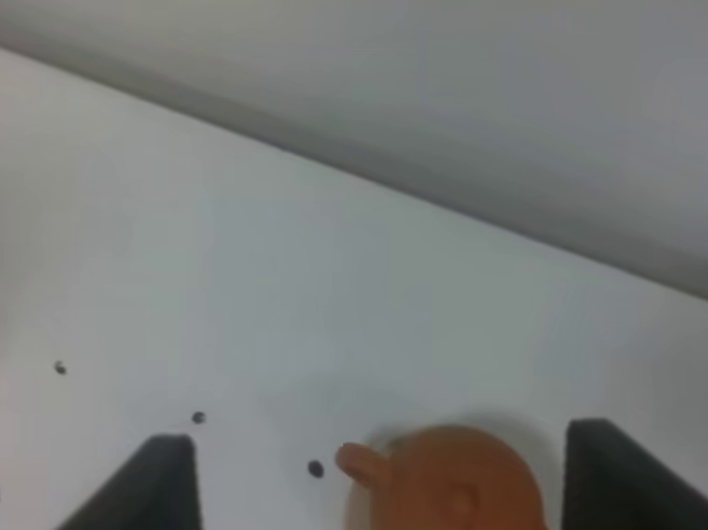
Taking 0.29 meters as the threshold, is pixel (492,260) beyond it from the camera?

yes

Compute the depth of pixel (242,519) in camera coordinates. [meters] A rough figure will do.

0.47 meters

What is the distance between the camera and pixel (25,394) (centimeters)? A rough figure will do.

50 centimeters

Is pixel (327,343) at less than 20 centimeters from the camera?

no

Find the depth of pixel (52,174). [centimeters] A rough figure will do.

58 centimeters

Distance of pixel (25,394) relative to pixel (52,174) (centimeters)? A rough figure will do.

16 centimeters

